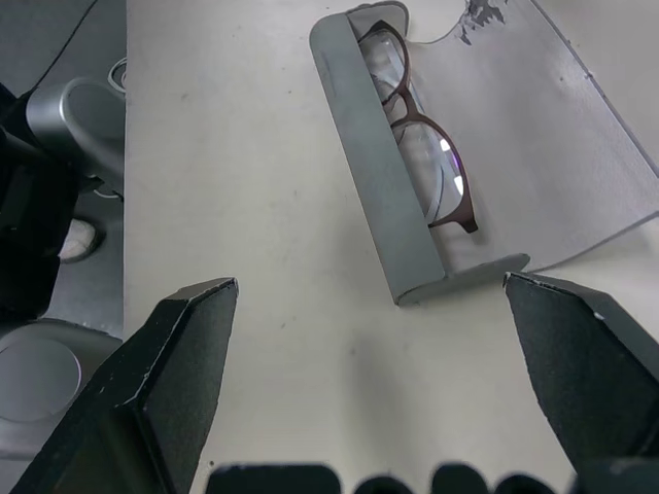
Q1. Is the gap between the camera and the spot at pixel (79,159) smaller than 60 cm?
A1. yes

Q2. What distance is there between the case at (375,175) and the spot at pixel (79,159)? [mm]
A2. about 307 mm

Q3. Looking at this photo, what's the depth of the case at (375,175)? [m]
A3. about 0.177 m

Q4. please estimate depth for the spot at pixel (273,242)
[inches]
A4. about 7.3 in

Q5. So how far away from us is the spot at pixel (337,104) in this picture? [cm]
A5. about 19.9 cm

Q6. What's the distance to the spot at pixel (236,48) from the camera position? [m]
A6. about 0.237 m

